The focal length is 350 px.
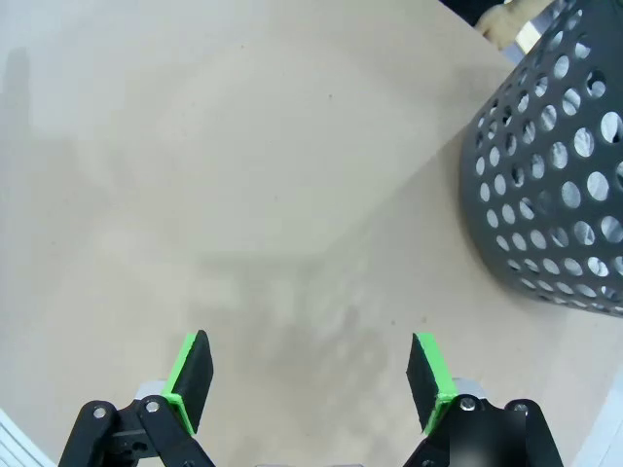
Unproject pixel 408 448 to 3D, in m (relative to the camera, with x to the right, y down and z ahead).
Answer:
(0.079, 0.169, 0.249)

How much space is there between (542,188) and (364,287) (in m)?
0.143

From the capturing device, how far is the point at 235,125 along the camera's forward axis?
10.05 inches

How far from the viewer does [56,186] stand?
22.4cm

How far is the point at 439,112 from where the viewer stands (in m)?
0.291

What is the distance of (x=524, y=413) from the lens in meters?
0.078

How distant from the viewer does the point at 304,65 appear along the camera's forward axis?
27.2cm

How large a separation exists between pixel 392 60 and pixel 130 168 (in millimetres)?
243

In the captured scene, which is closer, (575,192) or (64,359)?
(575,192)

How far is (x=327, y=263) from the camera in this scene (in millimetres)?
255

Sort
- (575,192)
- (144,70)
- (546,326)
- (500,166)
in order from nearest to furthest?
(575,192)
(500,166)
(144,70)
(546,326)

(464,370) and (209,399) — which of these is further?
(464,370)

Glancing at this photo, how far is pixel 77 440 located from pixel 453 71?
14.94 inches

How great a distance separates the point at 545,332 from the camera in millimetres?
287

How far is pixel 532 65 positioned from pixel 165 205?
26.6 cm

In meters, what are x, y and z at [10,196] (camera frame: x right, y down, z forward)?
(-0.250, -0.039, 0.214)

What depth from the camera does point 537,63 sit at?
16.2 centimetres

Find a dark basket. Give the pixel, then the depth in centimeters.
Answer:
[545, 175], 16.6 centimeters
